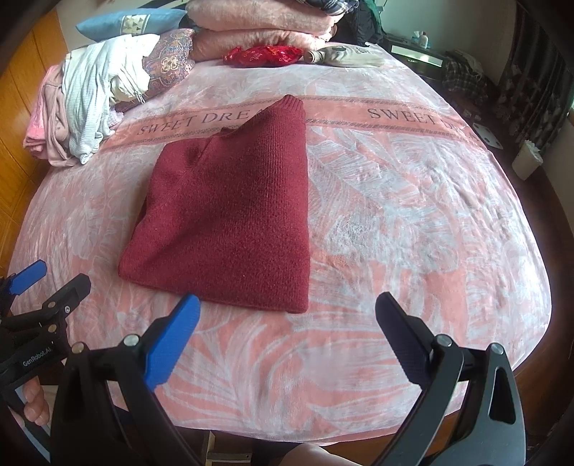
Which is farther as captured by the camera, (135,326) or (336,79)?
(336,79)

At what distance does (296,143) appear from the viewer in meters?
0.281

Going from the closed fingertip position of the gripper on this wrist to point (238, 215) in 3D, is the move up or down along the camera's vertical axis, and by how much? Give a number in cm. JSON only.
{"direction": "up", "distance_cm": 5.7}

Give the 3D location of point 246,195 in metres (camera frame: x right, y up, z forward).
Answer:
(-0.045, 0.043, 0.232)

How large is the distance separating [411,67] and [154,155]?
68.38 inches

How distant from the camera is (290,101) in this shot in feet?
1.041

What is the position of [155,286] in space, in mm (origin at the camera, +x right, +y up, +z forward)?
(-155, -59, 218)

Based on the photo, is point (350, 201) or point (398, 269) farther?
point (350, 201)

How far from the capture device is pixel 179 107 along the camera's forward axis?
0.489 m

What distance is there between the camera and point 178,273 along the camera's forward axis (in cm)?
21.5

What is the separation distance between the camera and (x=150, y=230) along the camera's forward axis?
0.219 m

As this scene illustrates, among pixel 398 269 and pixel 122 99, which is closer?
pixel 398 269

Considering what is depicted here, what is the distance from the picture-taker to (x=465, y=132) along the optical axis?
1.352ft

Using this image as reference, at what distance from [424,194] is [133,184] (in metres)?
0.531

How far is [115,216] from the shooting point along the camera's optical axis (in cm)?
31.8

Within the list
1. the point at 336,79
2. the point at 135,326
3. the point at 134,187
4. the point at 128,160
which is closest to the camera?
the point at 135,326

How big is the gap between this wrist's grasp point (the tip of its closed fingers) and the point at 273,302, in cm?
8.7

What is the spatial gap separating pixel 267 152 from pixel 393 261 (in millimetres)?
208

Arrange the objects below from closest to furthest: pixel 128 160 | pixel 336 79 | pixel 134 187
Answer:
pixel 134 187 < pixel 128 160 < pixel 336 79

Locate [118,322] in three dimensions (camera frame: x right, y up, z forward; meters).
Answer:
(-0.249, -0.128, 0.232)

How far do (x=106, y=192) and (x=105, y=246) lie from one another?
0.148 metres

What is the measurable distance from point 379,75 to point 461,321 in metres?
0.730

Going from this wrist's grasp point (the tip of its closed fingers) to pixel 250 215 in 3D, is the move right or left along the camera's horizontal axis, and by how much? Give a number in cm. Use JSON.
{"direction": "left", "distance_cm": 4.0}

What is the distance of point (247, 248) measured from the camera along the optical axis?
21.6cm

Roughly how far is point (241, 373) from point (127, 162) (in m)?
0.491

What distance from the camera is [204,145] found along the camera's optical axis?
0.298m

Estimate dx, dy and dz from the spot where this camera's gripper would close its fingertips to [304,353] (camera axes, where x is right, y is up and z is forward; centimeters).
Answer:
(1.5, -9.0, 8.3)
